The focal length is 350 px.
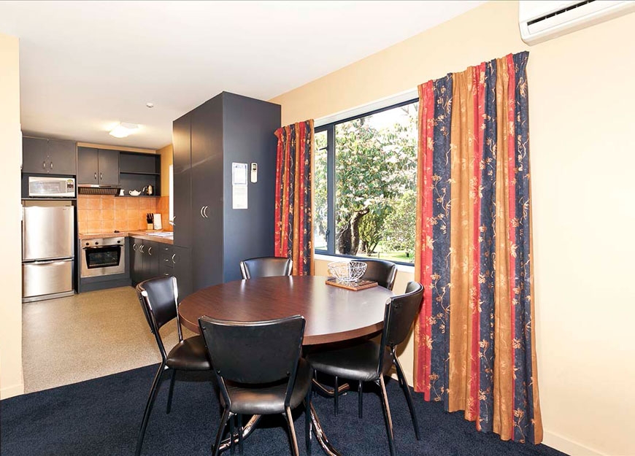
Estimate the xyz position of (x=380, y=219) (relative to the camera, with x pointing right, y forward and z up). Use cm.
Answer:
(55, 308, 8)

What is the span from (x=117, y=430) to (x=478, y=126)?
2.79m

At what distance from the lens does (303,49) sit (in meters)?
2.73

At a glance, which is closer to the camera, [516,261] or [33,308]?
[516,261]

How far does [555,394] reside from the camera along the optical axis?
1890 mm

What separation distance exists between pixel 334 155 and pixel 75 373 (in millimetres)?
2884

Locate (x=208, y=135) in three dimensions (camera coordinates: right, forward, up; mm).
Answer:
(-1138, 3666, 967)

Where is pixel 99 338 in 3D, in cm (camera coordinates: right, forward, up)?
(-223, 360, -113)

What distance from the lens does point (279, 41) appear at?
103 inches

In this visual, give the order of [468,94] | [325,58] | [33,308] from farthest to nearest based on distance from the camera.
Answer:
[33,308] > [325,58] > [468,94]

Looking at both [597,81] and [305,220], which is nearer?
[597,81]

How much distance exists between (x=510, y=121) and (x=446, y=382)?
64.4 inches

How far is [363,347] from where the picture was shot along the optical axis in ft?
6.80

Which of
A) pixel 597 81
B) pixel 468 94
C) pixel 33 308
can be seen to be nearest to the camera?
pixel 597 81

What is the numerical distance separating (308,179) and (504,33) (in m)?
1.87

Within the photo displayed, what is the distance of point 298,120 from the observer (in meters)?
3.62

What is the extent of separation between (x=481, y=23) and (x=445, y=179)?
37.5 inches

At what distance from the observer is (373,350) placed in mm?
2027

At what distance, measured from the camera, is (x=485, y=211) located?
2.08 meters

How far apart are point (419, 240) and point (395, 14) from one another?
4.84 ft

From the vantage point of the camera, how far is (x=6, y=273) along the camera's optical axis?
2.42m

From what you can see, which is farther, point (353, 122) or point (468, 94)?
point (353, 122)

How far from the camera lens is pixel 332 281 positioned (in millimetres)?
2418
